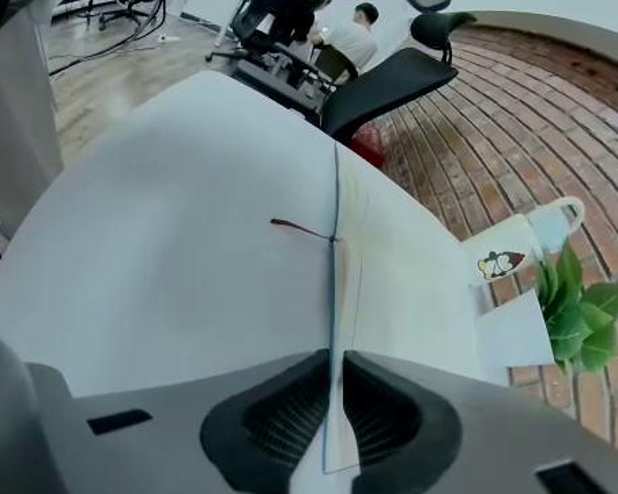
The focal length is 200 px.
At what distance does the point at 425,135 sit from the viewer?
2.495 ft

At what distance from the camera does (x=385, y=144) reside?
1025 millimetres

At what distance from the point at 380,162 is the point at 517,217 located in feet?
2.81

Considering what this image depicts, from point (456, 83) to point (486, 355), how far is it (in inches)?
44.77

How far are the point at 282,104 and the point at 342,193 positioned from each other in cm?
46.6

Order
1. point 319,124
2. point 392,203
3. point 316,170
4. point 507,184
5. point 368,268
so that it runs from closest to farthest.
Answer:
1. point 368,268
2. point 316,170
3. point 392,203
4. point 507,184
5. point 319,124

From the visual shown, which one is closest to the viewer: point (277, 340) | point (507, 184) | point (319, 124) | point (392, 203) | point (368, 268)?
point (277, 340)

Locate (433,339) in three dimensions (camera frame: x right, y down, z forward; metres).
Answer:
(0.128, 0.098, 0.181)

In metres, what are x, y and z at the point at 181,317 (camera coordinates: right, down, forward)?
(-0.065, 0.035, 0.095)

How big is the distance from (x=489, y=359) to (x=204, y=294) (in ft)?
1.15

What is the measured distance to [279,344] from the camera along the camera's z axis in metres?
0.11

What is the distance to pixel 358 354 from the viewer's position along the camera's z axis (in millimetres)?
98

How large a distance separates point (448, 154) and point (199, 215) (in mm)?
813

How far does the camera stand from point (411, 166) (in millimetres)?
769

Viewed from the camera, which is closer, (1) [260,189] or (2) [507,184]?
(1) [260,189]

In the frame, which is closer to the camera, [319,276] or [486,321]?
[319,276]

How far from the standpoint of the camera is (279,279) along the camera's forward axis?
0.13 meters

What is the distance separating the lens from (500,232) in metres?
0.24

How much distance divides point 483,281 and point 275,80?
0.68 meters

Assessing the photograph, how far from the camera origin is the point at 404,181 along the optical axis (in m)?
0.78

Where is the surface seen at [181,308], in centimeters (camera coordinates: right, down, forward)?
(-6.6, 3.1, 9.7)

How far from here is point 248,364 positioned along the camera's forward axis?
101 mm

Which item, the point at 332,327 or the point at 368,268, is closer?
the point at 332,327
